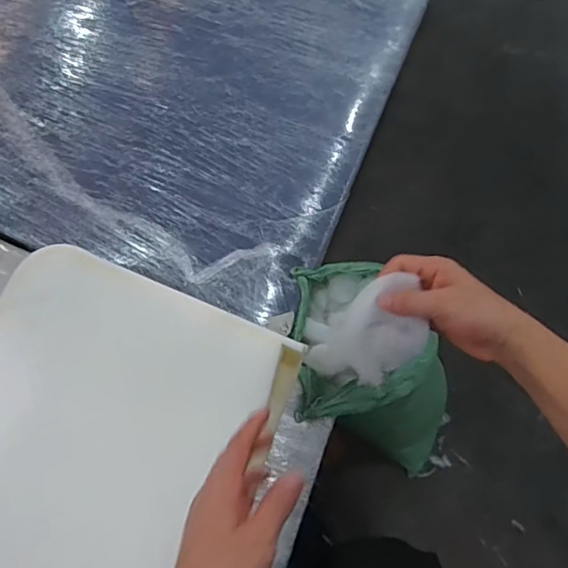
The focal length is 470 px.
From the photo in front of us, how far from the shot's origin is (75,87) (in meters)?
0.897

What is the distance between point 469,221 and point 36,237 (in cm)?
132.3

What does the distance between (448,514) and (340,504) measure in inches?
10.74

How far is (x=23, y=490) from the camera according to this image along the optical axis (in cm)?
62.1

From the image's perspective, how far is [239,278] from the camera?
0.796 meters

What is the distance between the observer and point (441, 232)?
4.946 ft

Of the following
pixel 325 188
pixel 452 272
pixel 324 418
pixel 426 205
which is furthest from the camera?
pixel 426 205

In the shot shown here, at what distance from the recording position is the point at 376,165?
168.5 cm

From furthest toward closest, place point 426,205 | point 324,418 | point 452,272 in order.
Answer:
point 426,205, point 324,418, point 452,272

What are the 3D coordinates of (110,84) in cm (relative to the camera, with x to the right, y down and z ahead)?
(-35.3, -40.6, 89.9)

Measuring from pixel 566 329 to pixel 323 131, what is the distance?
120.1 centimetres

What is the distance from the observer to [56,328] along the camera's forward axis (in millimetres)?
659

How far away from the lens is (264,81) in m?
0.905

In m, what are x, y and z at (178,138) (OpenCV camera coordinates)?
(-0.202, -0.279, 0.862)

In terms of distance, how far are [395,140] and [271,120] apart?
35.82 inches

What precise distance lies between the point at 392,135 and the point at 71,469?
1440 millimetres

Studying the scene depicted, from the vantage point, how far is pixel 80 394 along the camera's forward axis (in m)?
0.659

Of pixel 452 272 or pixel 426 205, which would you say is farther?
pixel 426 205

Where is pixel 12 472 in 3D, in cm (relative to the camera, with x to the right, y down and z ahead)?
(-33.7, 22.6, 62.2)

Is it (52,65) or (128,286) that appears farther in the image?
(52,65)

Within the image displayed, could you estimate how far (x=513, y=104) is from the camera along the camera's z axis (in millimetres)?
1535

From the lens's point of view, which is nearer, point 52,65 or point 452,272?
point 452,272

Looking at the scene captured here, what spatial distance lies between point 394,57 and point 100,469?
0.907 m
